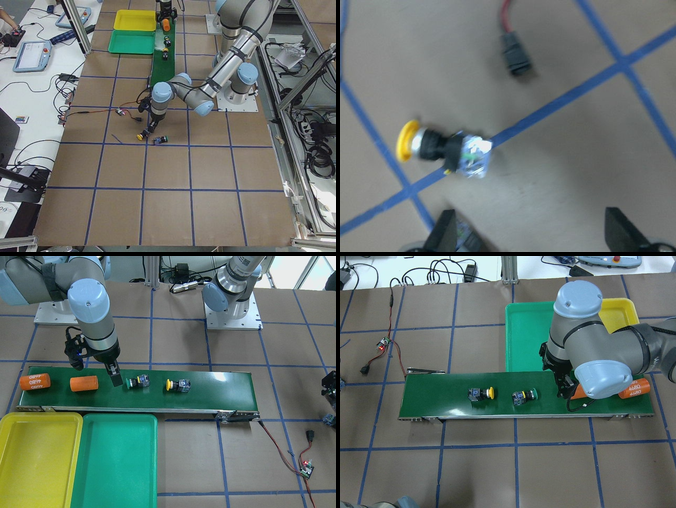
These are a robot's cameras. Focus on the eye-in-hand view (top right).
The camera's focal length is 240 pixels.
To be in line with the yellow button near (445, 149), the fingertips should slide 6.7 centimetres left.
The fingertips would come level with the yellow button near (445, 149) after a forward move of 5.0 centimetres.
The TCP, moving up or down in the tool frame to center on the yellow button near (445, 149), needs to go 3.2 centimetres up.
